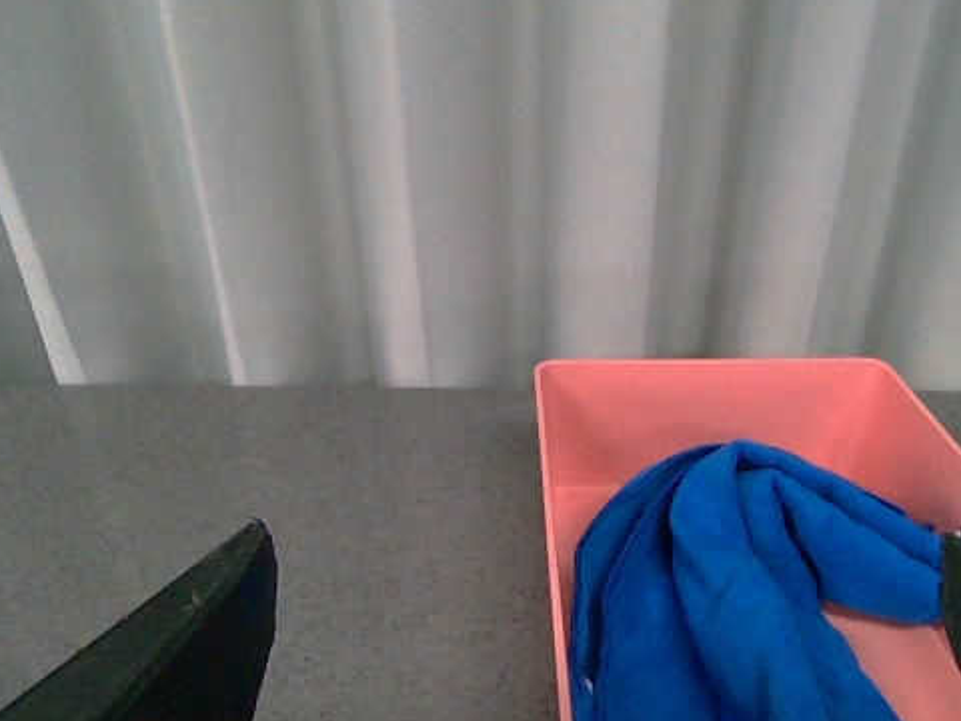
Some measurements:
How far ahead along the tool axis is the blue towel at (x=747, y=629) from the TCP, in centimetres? 19.7 cm
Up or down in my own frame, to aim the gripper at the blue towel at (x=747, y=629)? Down
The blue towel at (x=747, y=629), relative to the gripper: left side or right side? Right
